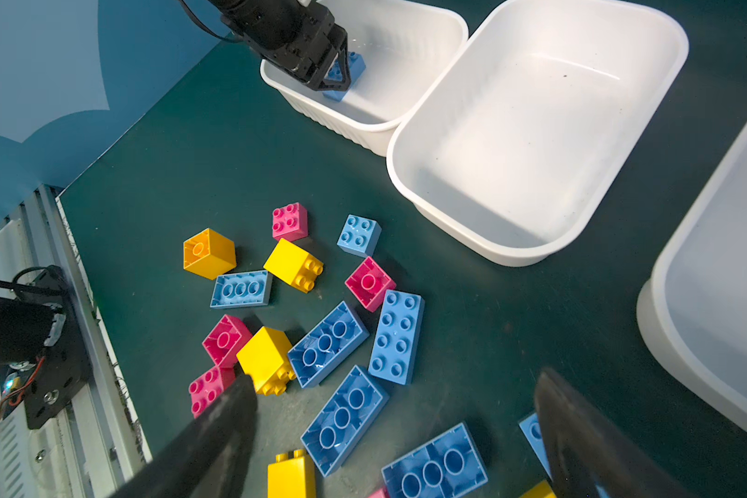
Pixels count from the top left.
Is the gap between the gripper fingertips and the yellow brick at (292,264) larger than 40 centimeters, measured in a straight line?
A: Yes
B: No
B
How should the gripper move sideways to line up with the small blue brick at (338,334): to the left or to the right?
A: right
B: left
B
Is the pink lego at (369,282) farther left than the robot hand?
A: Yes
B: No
A
